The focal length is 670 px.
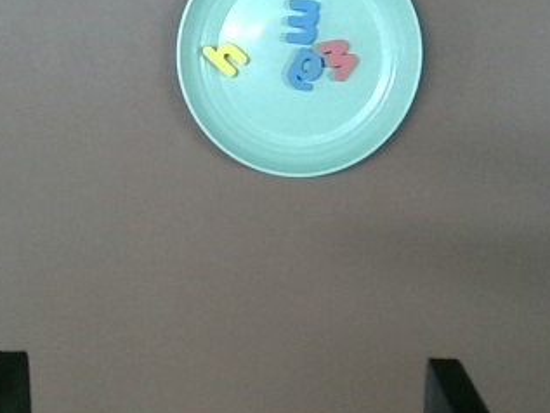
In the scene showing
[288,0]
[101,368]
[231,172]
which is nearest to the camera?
[288,0]

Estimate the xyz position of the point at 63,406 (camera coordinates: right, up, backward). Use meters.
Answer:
(-0.196, -0.184, -0.642)

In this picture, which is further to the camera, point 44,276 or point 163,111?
point 44,276

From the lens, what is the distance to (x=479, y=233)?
23.13 inches

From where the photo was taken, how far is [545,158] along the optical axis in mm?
570

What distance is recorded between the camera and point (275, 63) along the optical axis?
0.558 metres

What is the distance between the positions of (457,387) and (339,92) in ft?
1.449

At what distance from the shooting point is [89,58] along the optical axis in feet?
1.869

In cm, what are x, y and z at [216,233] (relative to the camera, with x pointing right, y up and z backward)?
(-5.2, -2.2, -59.9)

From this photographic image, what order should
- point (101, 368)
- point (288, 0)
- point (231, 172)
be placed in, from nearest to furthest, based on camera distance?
1. point (288, 0)
2. point (231, 172)
3. point (101, 368)

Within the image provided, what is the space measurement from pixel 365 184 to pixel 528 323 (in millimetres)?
190

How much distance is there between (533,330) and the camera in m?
0.605

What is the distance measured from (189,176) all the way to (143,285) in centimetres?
10.9

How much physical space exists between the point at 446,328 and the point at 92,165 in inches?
13.53

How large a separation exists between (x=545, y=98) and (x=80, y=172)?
0.405 metres

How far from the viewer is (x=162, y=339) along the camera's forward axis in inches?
24.52

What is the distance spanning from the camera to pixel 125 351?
2.057 ft

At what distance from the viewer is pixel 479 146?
1.872 ft

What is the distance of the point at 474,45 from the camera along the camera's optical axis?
552mm

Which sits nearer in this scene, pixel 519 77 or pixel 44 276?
pixel 519 77

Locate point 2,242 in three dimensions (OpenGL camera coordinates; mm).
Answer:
(-246, -31, -610)

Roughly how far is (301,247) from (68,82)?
0.815 feet

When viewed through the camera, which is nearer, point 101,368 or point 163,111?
point 163,111
